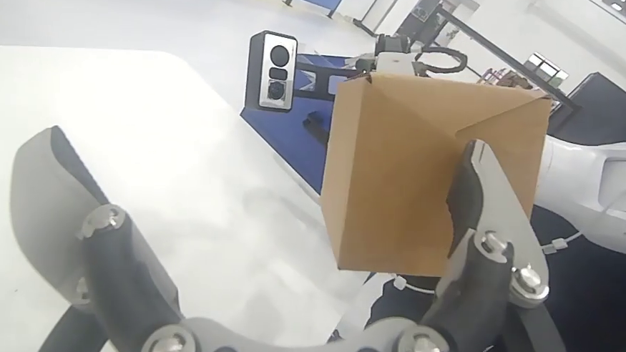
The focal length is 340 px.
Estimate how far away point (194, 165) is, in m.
0.518
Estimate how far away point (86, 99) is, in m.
0.498
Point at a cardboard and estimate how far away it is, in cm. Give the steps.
Location: (401, 134)
Edges: (419, 274), (445, 79)
Span in pixels = sqrt((445 - 419)**2 + (274 - 79)**2) = 197 px
Real span ~ 8.4 cm
Distance from the camera = focal length * real span / span in pixels = 340 * 8.4 / 197 = 14.5 cm
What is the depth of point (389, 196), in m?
0.144
